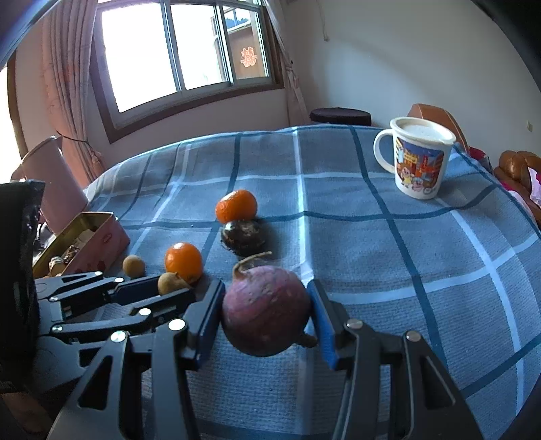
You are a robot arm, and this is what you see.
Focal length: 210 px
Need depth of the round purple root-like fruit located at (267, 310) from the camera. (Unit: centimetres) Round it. approx. 9 centimetres
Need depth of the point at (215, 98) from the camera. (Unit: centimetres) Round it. approx. 135 centimetres
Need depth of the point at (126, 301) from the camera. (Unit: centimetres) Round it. approx. 13 centimetres
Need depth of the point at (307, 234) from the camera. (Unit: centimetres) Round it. approx. 20 centimetres
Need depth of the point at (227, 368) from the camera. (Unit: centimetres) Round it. approx. 12 centimetres
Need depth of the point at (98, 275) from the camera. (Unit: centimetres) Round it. approx. 13 centimetres
